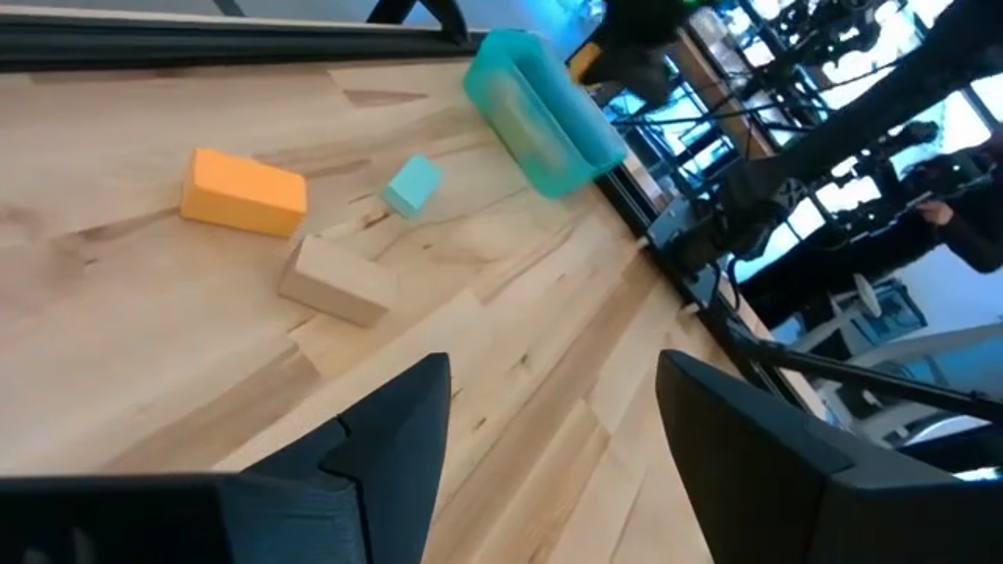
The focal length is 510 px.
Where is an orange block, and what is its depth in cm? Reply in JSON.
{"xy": [245, 195], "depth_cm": 28.4}
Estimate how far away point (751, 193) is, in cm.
58.0
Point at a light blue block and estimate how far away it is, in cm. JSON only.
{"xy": [409, 190], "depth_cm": 39.8}
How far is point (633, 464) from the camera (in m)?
0.435
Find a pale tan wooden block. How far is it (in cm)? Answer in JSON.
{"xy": [336, 282], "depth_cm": 29.6}
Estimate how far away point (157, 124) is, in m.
0.302
